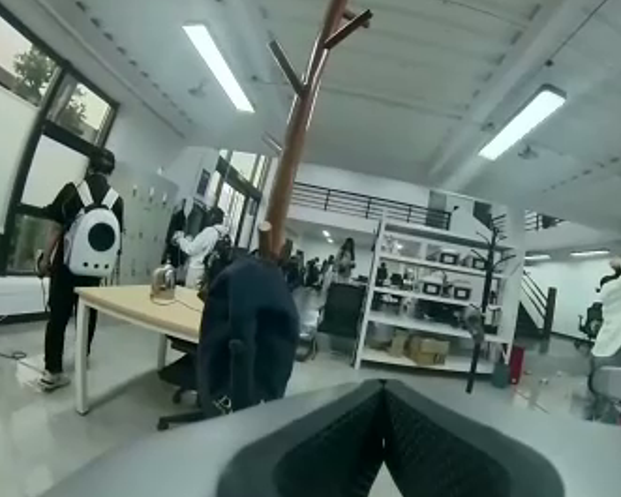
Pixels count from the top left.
Next: point (156, 237) or point (475, 96), which is closer to the camera?
Answer: point (475, 96)
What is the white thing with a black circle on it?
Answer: A backpack
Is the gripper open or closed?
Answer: The gripper is closed, with its fingertips together.
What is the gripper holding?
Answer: Nothing
Is the spot at pixel (250, 329) more in the foreground than point (616, 117)?
Answer: yes
